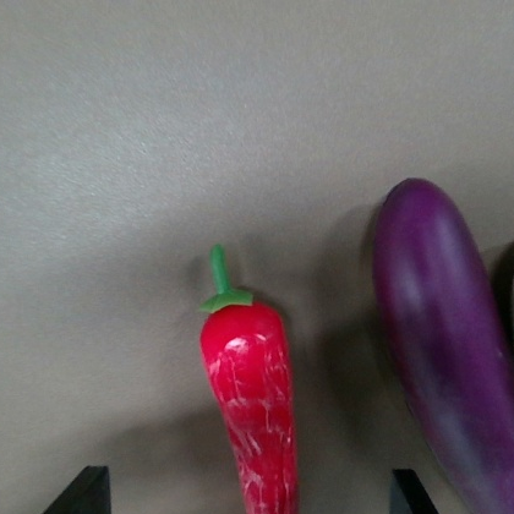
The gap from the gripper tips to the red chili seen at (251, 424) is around 2.0 cm.
